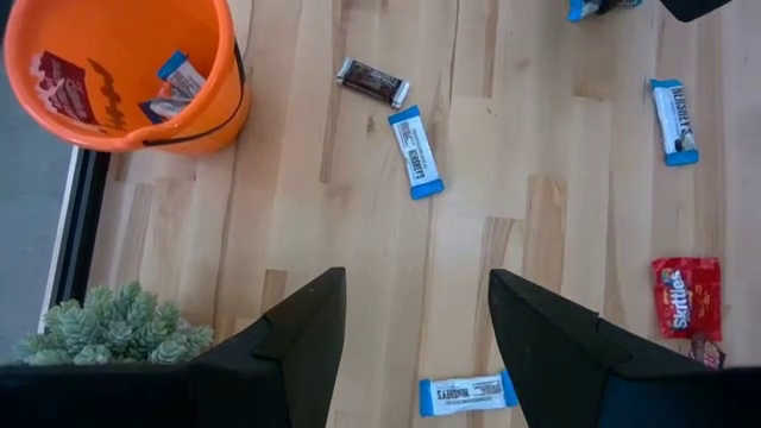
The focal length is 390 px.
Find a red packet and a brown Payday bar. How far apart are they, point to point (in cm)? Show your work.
Red packet: pixel (687, 275), depth ≈ 39.1 cm
Brown Payday bar: pixel (360, 77), depth ≈ 41.6 cm
Offset in the image plane ≈ 39.7 cm
Depth offset = 41.6 - 39.1 = 2.5 cm
Straight-line distance = sqrt(offset in the image plane^2 + depth offset^2) = sqrt(39.7^2 + 2.5^2) = 39.8 cm
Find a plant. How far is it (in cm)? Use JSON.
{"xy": [125, 328], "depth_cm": 29.2}
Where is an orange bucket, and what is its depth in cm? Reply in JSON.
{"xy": [88, 48], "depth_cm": 34.0}
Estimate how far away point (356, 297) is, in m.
0.40
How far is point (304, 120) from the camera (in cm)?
41.9
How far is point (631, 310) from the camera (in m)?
0.40
